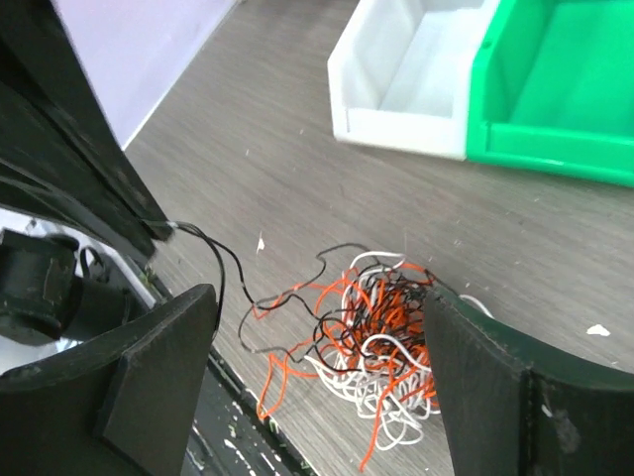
depth from camera for the surface at <502, 204>
Answer in inches. Answer: ~12.3 inches
Estimate how far from the lens the surface at <400, 317> is. Answer in inches. Answer: ~10.4 inches
does the surface at <164, 123> exceed 30 inches in distance from the camera
True or false? Answer: false
Is the gap between the camera and the surface at <373, 358> smaller than 5 inches? True or false? Answer: false
Kindly provide the distance between the surface at <615, 305> and the surface at <502, 204>. Answer in inches. Answer: ~3.9 inches
How much distance separates the camera from the surface at <615, 305>? Answer in inches. Answer: ~10.0 inches
